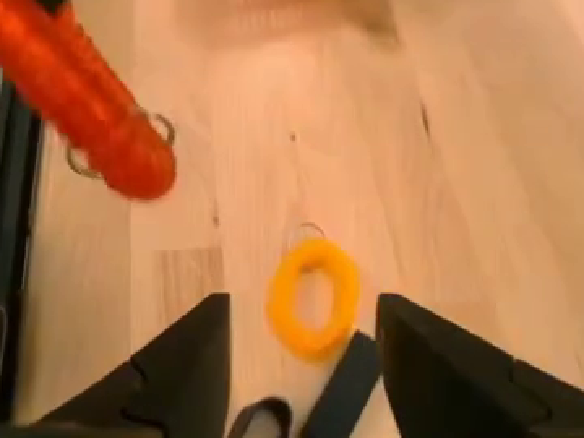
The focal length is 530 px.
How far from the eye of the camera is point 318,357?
25.6 centimetres

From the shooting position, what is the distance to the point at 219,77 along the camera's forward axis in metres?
0.340

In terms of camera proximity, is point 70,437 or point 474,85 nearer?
point 70,437

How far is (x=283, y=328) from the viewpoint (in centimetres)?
25.9

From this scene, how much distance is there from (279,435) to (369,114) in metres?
0.203

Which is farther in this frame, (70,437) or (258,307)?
(258,307)

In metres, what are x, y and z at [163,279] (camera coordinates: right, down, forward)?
(-0.066, 0.031, 0.264)

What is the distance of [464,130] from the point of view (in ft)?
1.136

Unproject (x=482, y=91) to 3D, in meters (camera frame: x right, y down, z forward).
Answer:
(0.129, -0.086, 0.367)

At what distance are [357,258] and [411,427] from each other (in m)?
0.198

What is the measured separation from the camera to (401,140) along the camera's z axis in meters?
0.334

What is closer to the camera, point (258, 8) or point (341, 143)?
point (341, 143)

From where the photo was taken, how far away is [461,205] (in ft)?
1.035

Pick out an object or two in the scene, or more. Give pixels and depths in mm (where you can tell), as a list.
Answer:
- black block (343, 393): 237 mm
- yellow-orange coil ring (310, 299)
- small metal ring (171, 130)

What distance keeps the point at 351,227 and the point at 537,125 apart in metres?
0.157

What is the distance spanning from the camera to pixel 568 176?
1.114 feet

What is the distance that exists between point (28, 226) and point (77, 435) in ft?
0.878

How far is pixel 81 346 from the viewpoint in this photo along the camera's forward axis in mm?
241
